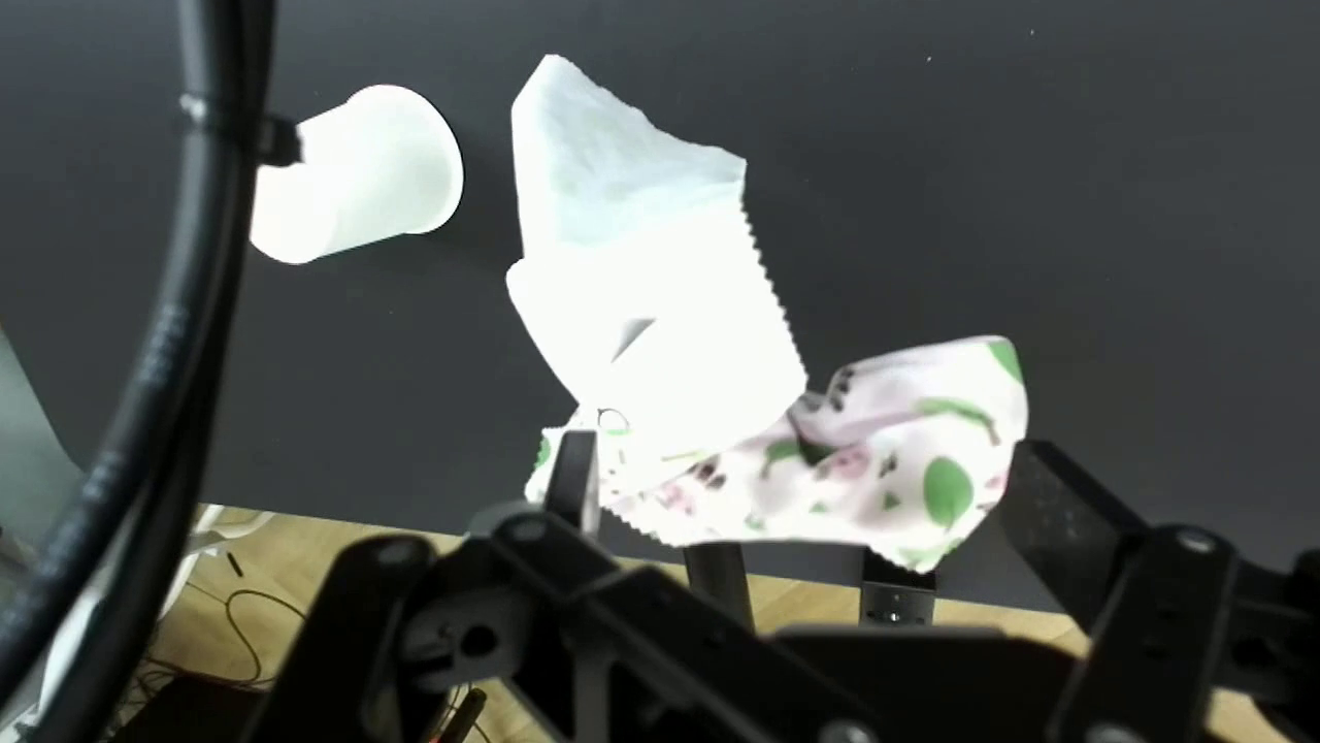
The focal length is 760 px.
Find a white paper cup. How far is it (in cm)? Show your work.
Position in the image: (373, 187)
Opposite edges: (333, 108), (367, 243)
Size in the image = √((367 - 333)² + (243 - 108)²) = 139 px
Physical size ≈ 8.0 cm
Depth = focal length × physical size / size in the image = 760 × 8.0 / 139 = 43.7 cm
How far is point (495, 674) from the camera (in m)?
0.12
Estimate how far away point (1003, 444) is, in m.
0.17
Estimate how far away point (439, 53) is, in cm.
43.7
